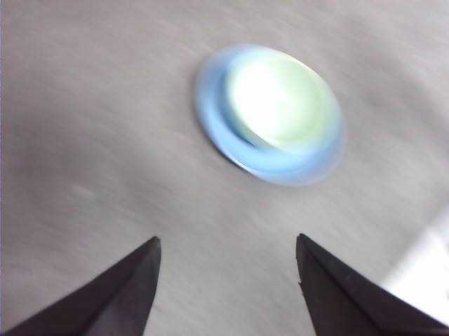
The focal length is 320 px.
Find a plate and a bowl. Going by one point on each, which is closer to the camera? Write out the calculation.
Plate: at (214, 130), depth: about 38.8 cm
Bowl: at (277, 101), depth: about 45.3 cm
Depths: 38.8 < 45.3
Answer: plate
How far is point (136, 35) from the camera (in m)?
0.416
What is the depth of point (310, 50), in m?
0.525
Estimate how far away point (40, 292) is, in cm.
28.3
